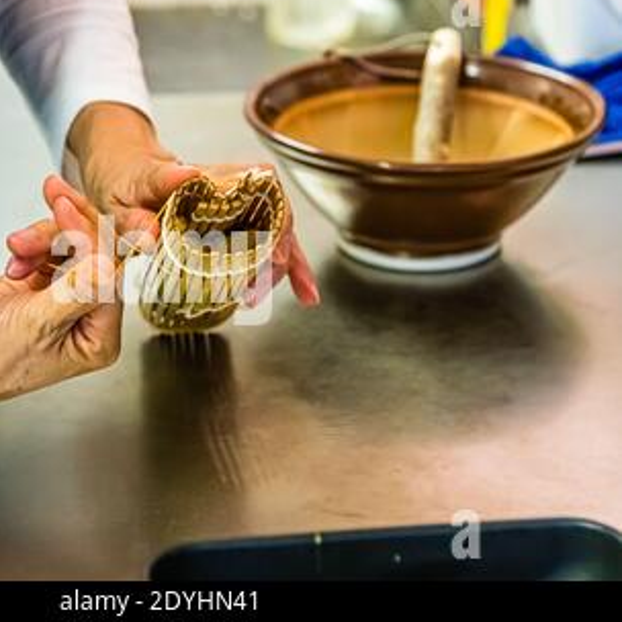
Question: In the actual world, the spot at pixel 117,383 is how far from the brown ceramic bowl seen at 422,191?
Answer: About 25 cm.

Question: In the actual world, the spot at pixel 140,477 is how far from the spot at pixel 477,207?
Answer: About 34 cm.

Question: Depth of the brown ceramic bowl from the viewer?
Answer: About 153 cm.

